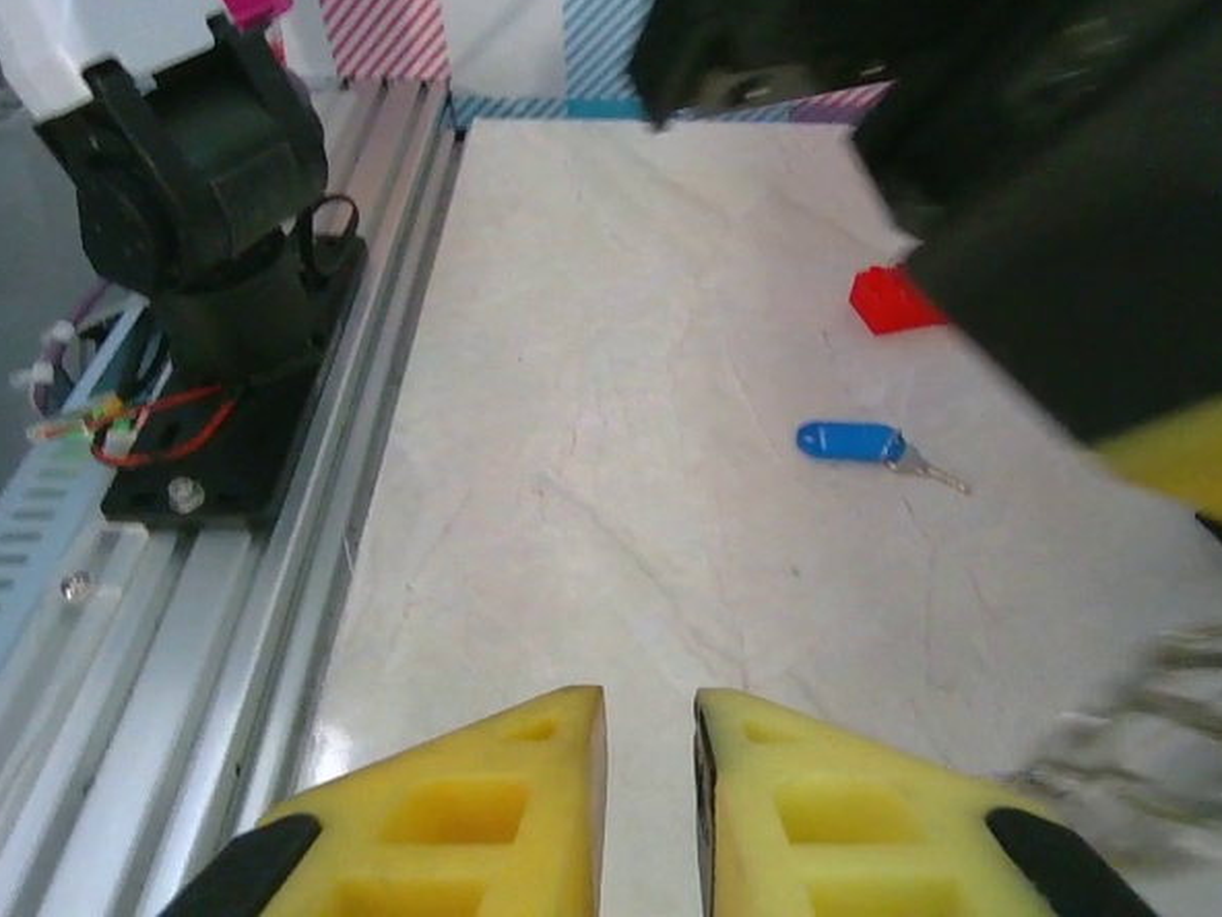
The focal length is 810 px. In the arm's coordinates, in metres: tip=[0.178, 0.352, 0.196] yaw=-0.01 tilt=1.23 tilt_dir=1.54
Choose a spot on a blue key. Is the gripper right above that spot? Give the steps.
Blue key: pixel (847, 440)
Where the gripper would land: below the picture
Offset right in the picture ≈ 0.100 m
Offset up in the picture ≈ 0.209 m
Picture right, in the arm's axes = (cos(yaw), sin(yaw)) = (cos(-0.01), sin(-0.01)) = (1.000, -0.010)
Picture up, in the arm's axes = (-sin(yaw), cos(yaw)) = (0.010, 1.000)
Move = offset right × picture right + offset up × picture up = 0.100 × (1.000, -0.010) + 0.209 × (0.010, 1.000) = (0.102, 0.208) m
New position = tip + move = (0.178, 0.352) + (0.102, 0.208) = (0.280, 0.560) m
Distance to move = √(0.102² + 0.208²) = 0.232 m
Lined up (within 0.02 m)? 0.232 ≥ 0.02, so no
